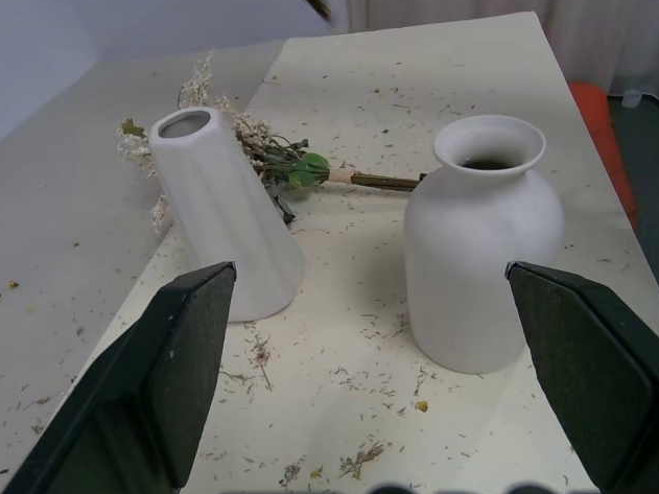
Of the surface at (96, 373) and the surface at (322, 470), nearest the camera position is the surface at (96, 373).
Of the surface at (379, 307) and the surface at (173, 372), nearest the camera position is the surface at (173, 372).
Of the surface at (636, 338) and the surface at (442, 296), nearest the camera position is the surface at (636, 338).
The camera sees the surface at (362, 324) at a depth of 10 in.
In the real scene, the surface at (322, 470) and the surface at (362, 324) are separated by 3 in, point to point.
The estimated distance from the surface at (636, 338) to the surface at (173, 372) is 3 in.
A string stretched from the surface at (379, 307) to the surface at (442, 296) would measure 3 in.
